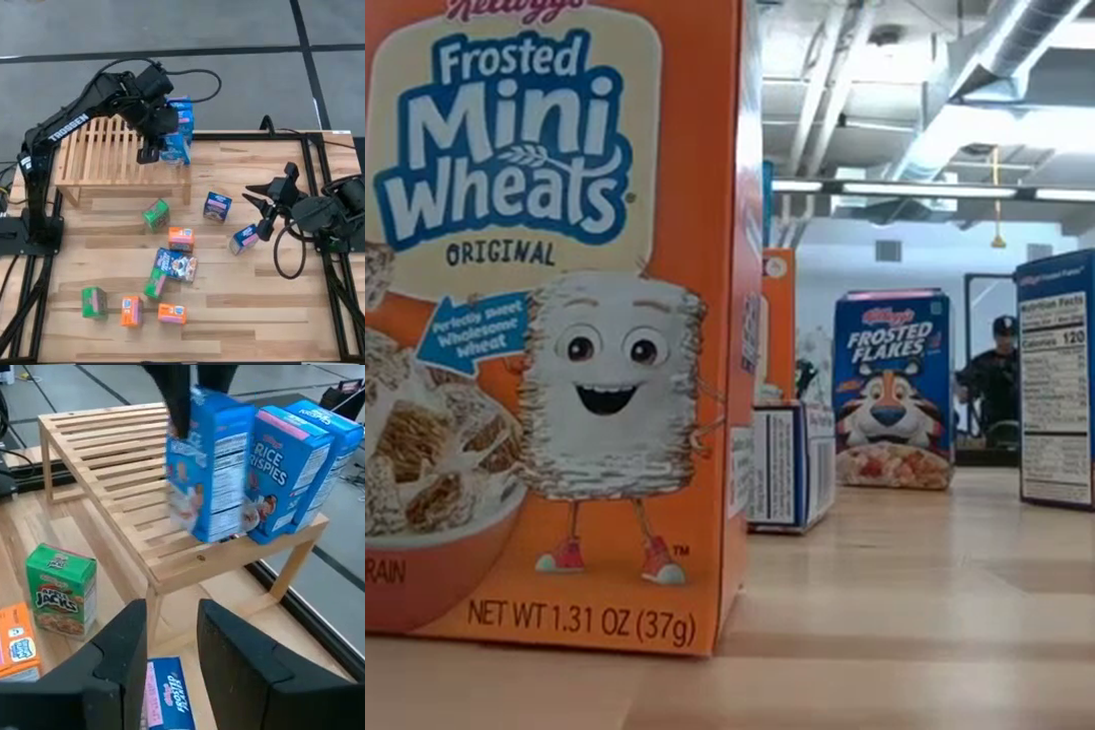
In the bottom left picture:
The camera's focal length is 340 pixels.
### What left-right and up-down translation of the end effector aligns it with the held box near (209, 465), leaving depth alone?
4.8 cm right, 2.7 cm up

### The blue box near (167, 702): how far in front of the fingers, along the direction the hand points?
Approx. 12.5 cm

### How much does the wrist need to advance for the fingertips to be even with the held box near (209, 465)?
Approx. 20.6 cm

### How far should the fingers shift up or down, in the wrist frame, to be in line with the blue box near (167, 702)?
15.5 cm down

